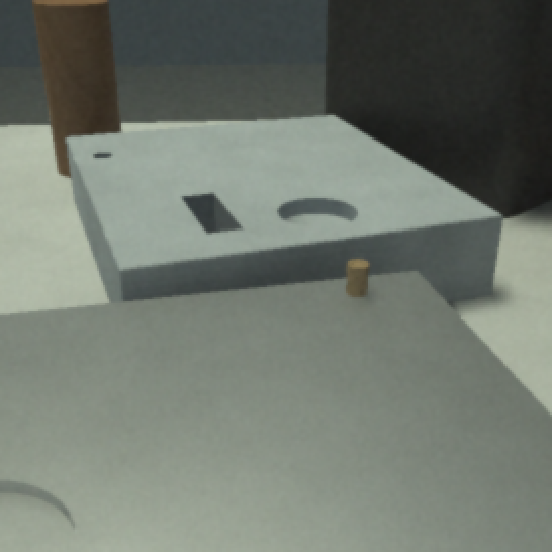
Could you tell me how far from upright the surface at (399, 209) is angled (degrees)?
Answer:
about 90 degrees
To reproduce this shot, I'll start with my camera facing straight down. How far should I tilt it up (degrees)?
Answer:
about 64 degrees
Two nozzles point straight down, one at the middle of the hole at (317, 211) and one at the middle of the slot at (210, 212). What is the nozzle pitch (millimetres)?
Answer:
about 40 millimetres
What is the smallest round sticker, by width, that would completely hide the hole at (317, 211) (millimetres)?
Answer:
about 30 millimetres
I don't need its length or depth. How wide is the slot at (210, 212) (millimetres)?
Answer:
about 13 millimetres
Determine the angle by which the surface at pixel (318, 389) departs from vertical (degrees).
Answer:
about 90 degrees
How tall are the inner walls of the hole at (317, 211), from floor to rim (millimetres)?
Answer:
about 7 millimetres
